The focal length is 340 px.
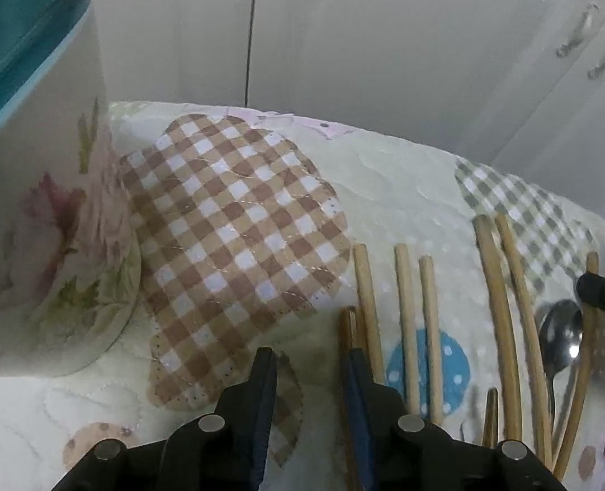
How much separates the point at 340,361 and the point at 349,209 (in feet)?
0.237

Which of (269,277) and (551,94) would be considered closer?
(269,277)

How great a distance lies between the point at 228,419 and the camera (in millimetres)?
78

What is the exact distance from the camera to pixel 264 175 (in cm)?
16.6

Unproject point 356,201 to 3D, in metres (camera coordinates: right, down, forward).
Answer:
(0.026, -0.022, 0.168)

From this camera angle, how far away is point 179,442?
65 mm

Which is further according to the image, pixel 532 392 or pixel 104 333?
pixel 532 392

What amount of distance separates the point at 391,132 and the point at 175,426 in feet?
1.789

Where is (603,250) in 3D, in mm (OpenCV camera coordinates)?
(231, -3, 191)

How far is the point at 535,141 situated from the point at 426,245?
0.515 meters

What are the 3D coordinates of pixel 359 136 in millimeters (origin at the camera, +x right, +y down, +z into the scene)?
(32, -64, 190)

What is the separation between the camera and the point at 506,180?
0.645 feet

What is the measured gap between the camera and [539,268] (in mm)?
171

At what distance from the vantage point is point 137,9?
35.3 cm

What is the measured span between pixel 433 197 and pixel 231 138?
113 mm

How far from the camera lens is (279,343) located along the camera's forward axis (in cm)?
13.3

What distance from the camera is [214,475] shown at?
59mm

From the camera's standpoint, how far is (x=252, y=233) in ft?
0.501

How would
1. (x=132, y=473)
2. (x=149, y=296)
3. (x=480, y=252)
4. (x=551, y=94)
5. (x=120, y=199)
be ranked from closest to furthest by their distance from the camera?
(x=132, y=473) < (x=120, y=199) < (x=149, y=296) < (x=480, y=252) < (x=551, y=94)

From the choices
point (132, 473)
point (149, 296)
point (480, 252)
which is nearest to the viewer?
point (132, 473)

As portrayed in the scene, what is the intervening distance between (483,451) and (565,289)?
161 mm

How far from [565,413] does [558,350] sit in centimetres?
4.0

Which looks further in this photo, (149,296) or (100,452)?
(149,296)
